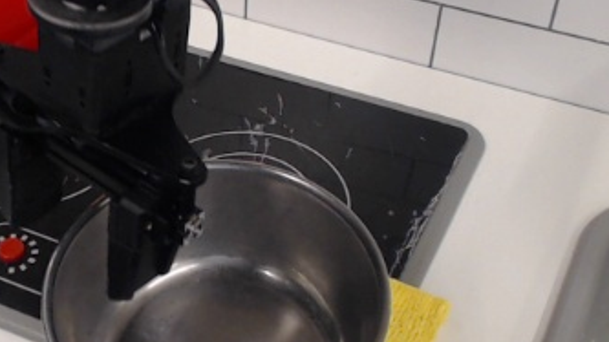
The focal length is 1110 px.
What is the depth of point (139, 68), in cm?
36.4
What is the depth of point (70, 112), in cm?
36.5
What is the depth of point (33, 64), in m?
0.392
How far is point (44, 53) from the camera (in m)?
0.360
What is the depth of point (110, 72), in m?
0.353
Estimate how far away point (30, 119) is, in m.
0.398
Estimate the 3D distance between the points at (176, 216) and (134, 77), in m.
0.048
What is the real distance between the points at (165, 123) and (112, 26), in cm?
4.8
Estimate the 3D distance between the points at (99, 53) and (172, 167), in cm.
4.3
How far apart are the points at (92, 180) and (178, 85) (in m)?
0.044
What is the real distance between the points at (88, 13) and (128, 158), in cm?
5.0
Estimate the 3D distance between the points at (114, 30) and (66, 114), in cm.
4.2
